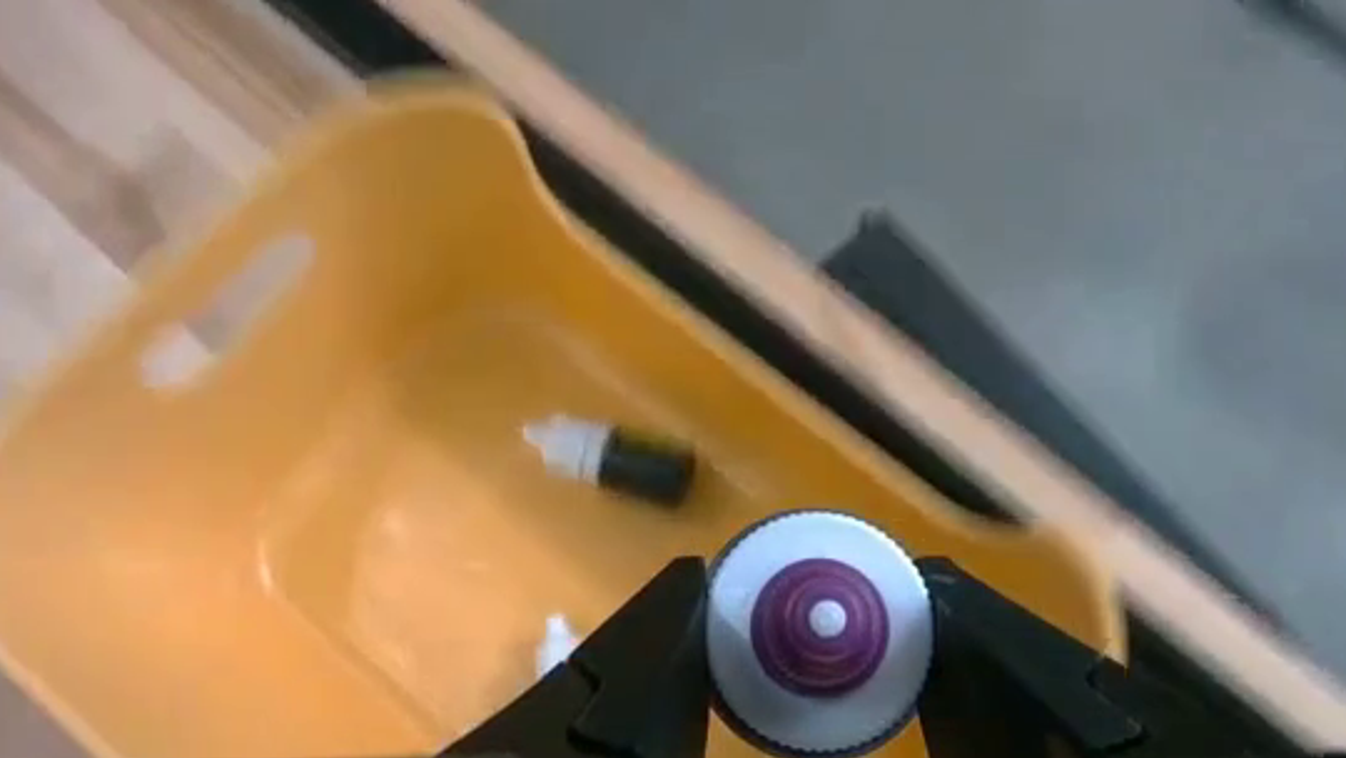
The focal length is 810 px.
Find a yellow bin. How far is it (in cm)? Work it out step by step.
Position in the image: (272, 544)
Edge pixels: (459, 88), (540, 640)
Apparent span = √((540 − 459)² + (640 − 88)²) = 558 px
Actual span ≈ 14.0 cm
Depth = focal length × actual span ÷ apparent span = 810 × 14.0 ÷ 558 = 20.3 cm
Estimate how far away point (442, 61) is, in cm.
25.6
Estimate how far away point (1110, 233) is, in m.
1.23
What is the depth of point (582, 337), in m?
0.23
